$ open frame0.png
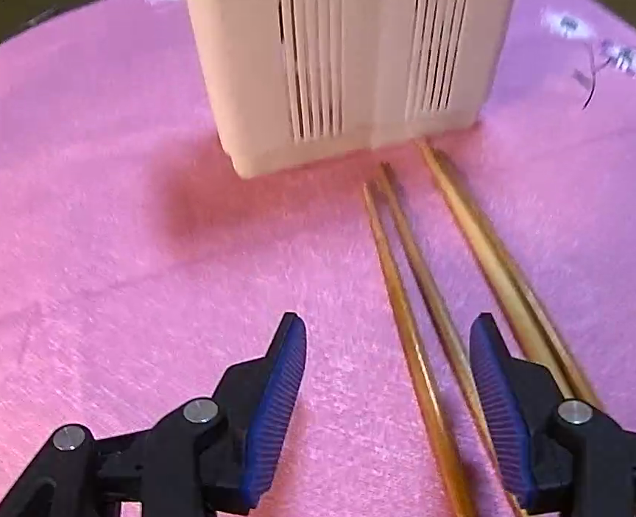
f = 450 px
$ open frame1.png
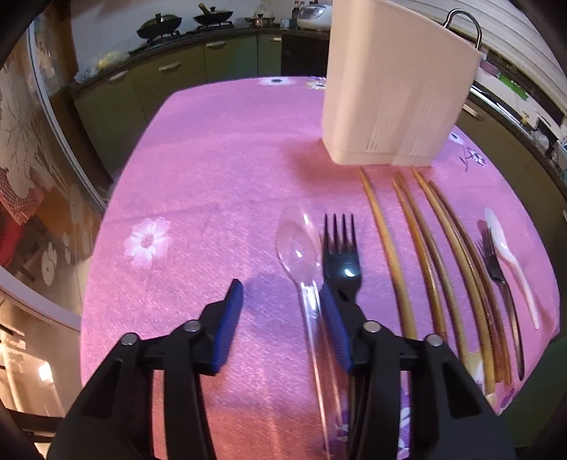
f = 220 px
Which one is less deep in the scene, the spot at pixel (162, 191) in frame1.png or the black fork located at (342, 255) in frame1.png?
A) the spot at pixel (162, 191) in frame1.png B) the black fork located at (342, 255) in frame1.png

B

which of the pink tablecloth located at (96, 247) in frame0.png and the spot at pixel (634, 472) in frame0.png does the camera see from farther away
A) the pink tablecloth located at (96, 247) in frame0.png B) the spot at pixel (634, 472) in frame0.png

A

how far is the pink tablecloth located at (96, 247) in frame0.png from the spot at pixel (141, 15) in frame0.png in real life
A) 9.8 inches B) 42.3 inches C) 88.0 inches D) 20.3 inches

A

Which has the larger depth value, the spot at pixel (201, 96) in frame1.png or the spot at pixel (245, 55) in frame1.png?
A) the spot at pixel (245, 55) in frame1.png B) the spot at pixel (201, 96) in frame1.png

A

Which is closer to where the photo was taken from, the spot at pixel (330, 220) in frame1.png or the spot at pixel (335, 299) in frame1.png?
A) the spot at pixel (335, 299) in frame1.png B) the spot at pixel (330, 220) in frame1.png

A

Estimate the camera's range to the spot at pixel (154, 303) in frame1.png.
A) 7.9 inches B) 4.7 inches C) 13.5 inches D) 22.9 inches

B

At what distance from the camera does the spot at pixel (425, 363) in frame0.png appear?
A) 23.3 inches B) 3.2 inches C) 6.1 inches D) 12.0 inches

C

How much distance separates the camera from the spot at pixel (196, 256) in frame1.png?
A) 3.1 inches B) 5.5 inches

B

